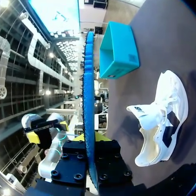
How far apart are the shoe located at (162, 118) and the point at (80, 32) in real space, point to point (centimetres)? Leave out the unit.
Answer: 723
How much distance separates the camera from the point at (108, 102) (centimetres)? Leave out the unit.
Answer: 96
How much distance separates the camera from the shoe located at (162, 118) (centimetres)? Leave out the unit.
Answer: 15
Which is nearer to us in this shot, the point at (80, 32) or the point at (25, 140)?
Answer: point at (25, 140)
Could you work out the distance between the point at (30, 48) and the point at (108, 102) (centimetres)? Leave out the unit.
Answer: 548
Which is closer: the point at (54, 49), the point at (116, 164)?
Answer: point at (116, 164)
